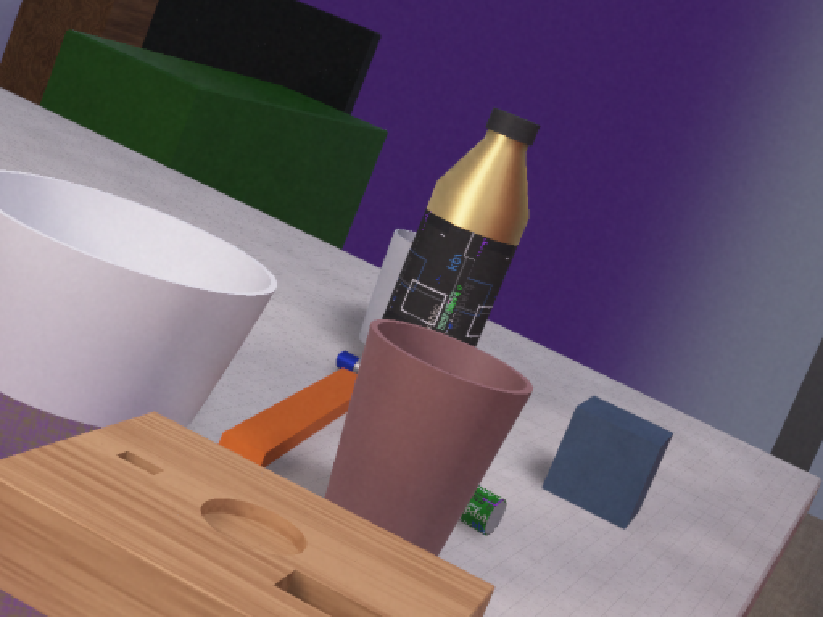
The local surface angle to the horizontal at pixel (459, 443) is 83°.
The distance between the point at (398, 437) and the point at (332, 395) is 196 mm.
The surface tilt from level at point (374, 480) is 83°.
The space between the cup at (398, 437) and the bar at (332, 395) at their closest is 40 mm.
